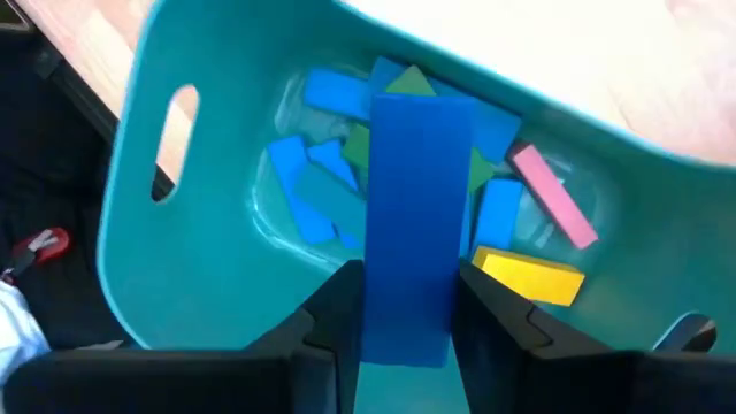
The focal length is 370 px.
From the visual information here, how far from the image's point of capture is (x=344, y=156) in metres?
0.250

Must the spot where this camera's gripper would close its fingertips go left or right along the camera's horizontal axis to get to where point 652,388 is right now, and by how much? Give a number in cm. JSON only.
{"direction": "right", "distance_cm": 1.7}

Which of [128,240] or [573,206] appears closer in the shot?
[128,240]

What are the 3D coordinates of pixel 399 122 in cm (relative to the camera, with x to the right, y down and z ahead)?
(0.7, -2.1, 8.9)

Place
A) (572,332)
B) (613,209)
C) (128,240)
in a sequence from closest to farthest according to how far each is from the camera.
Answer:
(572,332), (128,240), (613,209)

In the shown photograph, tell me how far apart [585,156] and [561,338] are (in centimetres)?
21.8

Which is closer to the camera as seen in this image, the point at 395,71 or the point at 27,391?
the point at 27,391

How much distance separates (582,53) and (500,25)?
0.053m

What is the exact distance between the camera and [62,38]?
0.264m

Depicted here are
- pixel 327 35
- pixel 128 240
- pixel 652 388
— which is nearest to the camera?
pixel 652 388

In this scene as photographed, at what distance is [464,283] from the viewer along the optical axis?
8.7cm

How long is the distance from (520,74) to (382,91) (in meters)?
0.088

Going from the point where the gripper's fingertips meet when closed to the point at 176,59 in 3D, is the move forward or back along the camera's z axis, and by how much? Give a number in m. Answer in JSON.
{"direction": "forward", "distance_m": 0.057}

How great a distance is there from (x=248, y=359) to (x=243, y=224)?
25.3 centimetres

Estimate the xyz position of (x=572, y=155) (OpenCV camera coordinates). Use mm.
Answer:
(132, -35, 242)

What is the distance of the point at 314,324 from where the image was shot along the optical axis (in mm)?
66

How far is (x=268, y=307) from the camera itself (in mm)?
243

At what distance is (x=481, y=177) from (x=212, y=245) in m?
0.178

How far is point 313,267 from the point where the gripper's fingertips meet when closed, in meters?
0.185

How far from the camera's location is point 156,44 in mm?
152

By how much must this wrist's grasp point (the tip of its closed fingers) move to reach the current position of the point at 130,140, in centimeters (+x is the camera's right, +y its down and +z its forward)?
(-11.7, -4.9, 5.4)

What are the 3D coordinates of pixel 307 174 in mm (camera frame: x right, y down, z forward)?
(-44, -24, 258)

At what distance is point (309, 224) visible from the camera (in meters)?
0.273

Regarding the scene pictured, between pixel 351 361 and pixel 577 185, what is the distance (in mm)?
230

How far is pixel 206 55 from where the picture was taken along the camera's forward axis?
18.2 centimetres

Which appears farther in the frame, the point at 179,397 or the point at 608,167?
the point at 608,167

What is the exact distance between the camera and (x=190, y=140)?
0.679 feet
